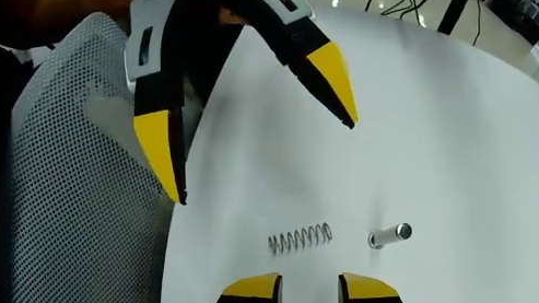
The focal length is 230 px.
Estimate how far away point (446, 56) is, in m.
0.300
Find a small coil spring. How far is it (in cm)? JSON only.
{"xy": [318, 234], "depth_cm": 19.2}
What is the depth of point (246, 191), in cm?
20.4
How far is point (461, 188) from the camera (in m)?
0.212
